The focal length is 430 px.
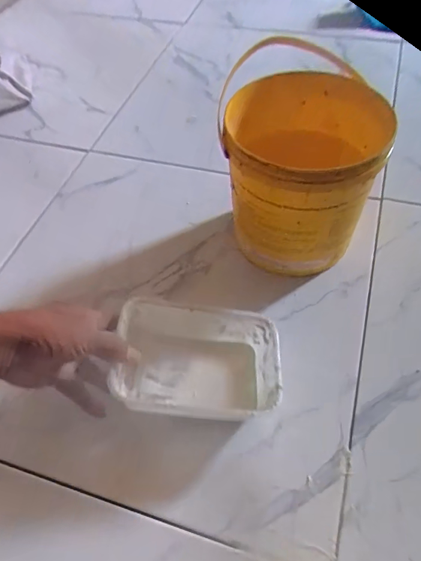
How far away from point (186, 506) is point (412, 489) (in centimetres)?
22.0

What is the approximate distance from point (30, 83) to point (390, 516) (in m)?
0.914

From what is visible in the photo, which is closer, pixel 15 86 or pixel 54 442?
pixel 54 442

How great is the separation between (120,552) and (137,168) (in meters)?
0.558

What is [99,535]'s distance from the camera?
41.8 centimetres

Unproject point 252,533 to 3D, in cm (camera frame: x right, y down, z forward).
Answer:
(4.0, 24.1, 40.9)

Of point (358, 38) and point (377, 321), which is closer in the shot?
point (377, 321)

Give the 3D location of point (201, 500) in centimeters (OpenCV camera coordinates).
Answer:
(-0.9, 21.7, 42.5)

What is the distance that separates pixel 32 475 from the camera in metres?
0.453

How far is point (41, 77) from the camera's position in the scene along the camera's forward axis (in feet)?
2.904

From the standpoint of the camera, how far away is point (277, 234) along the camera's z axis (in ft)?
1.718

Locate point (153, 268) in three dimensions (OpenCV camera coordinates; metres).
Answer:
(-0.079, -0.016, 0.595)

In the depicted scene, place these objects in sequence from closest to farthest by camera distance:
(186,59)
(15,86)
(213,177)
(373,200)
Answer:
(373,200), (213,177), (15,86), (186,59)

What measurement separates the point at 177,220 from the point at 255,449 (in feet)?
1.582

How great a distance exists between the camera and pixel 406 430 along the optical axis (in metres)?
0.452

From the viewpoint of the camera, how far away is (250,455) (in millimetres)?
449

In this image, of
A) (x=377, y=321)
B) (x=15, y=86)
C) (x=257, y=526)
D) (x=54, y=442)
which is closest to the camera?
(x=257, y=526)

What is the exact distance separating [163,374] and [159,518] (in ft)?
0.460

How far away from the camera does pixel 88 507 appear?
0.432 m

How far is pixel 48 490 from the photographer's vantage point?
1.455 feet

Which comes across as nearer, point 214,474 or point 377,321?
point 214,474

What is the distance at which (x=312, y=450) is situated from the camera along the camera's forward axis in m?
0.450

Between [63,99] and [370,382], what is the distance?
2.479ft
